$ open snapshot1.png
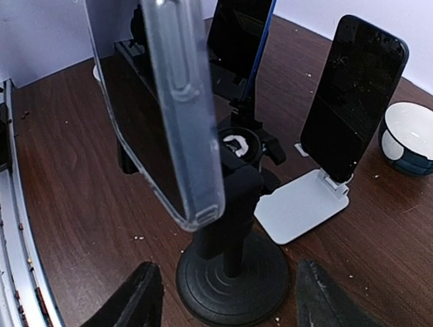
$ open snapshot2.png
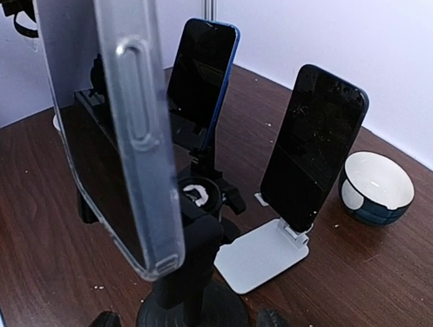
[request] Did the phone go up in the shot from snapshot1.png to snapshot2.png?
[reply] no
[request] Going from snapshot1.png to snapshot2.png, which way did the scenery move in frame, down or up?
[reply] down
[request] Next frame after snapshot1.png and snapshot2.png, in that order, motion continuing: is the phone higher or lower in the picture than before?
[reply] lower
